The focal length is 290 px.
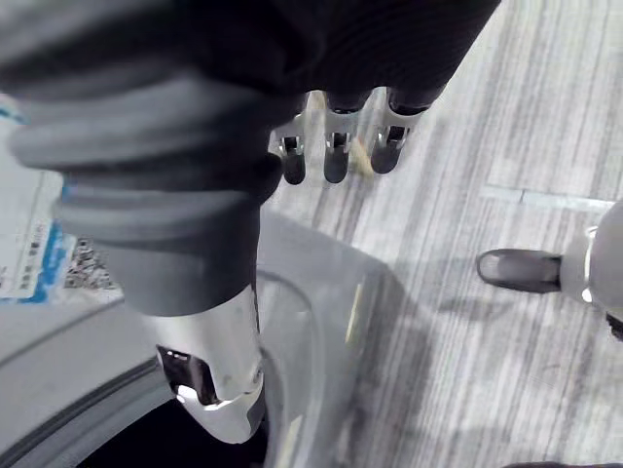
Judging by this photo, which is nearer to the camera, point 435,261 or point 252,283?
point 252,283

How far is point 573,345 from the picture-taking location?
46.0 cm

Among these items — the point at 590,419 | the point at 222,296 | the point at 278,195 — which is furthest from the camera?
the point at 278,195

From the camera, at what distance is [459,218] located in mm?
552

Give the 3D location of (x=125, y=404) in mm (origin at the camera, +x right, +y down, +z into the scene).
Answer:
(-93, 83, 153)

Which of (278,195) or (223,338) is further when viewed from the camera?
(278,195)

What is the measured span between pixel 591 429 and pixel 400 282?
354 mm

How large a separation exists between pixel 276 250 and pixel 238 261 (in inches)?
7.16

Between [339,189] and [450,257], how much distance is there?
10.61 inches

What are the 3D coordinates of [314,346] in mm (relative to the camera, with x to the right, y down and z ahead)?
(13, 120, 348)

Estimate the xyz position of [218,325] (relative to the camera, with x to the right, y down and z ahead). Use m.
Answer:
(-0.019, 0.018, 0.065)

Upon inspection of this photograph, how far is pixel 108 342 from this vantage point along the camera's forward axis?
0.137 metres

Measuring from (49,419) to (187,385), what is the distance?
10.3 cm

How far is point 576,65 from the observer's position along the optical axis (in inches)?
20.00

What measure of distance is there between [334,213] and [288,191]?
137 millimetres

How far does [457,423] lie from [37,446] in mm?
582

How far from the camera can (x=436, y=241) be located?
0.563 metres

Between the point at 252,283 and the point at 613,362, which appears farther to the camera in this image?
the point at 613,362

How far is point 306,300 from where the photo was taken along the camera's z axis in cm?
30.8

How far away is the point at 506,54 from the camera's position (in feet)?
1.832

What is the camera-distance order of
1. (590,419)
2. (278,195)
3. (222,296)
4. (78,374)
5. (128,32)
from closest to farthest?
(128,32) < (222,296) < (78,374) < (590,419) < (278,195)

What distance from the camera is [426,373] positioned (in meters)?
0.536

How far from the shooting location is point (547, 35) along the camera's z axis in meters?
0.534
